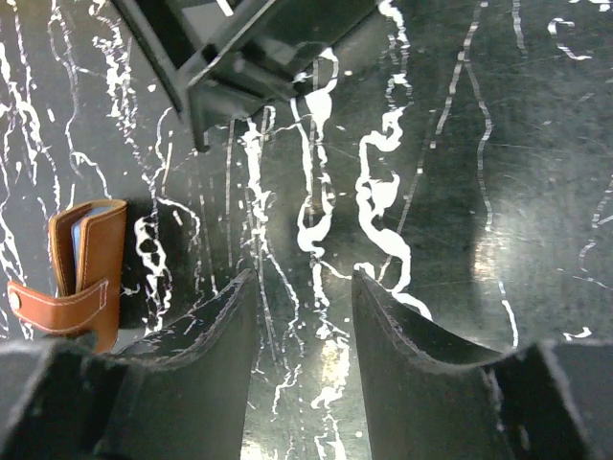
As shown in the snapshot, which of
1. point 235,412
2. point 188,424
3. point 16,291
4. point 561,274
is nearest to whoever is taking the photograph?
point 188,424

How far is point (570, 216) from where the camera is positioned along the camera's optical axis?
0.577 ft

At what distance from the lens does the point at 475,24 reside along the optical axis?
179 millimetres

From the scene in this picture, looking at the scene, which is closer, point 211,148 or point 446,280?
point 446,280

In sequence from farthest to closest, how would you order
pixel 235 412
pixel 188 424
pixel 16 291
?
pixel 16 291, pixel 235 412, pixel 188 424

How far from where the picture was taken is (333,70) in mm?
207

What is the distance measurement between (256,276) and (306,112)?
106 millimetres

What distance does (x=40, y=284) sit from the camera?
322mm

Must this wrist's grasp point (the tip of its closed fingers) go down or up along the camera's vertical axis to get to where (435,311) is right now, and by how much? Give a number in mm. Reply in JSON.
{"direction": "down", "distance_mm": 23}

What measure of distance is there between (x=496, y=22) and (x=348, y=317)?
0.561ft

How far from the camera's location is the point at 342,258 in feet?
0.72

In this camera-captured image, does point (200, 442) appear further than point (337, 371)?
No

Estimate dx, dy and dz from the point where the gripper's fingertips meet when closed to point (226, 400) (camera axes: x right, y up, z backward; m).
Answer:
(-0.019, -0.021, 0.058)

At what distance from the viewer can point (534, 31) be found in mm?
171

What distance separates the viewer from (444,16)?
184 millimetres

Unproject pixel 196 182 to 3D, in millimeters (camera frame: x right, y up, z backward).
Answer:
(-76, 34, -250)

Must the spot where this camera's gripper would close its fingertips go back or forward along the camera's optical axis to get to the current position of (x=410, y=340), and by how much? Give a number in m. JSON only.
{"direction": "back", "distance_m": 0.069}

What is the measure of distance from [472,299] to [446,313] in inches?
0.62

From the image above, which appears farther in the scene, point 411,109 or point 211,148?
point 211,148

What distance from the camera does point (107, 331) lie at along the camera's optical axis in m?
0.25

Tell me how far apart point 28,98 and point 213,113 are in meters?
0.21

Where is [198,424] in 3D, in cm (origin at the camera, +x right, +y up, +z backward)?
(-2.1, -3.5, -6.9)

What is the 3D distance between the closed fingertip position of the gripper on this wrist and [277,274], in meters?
0.09

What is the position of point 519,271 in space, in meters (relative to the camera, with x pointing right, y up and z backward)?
(0.105, -0.019, -0.187)

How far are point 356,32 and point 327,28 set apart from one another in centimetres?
2.4

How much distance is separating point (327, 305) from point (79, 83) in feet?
0.80

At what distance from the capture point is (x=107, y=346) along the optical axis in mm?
255
